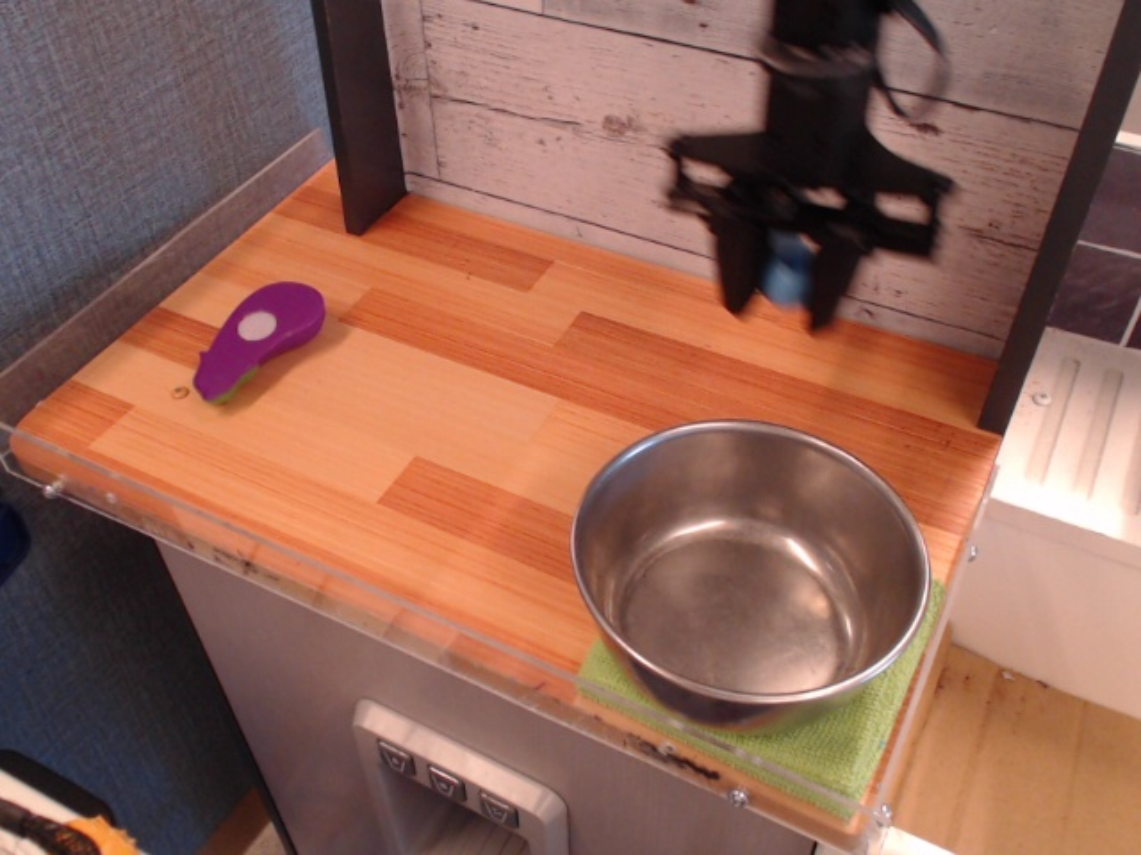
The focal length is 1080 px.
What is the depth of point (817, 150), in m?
0.370
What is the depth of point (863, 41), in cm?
35.0
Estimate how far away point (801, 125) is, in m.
0.366
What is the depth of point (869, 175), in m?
0.379
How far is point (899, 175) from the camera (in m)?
0.377
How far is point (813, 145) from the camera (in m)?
0.369
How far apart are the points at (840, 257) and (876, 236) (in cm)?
1.5
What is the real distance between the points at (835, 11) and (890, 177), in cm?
6.7
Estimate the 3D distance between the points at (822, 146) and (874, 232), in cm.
4.1
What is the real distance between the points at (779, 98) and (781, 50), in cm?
1.6
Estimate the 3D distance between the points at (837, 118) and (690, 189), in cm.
6.8
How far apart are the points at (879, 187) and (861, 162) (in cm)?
1.6
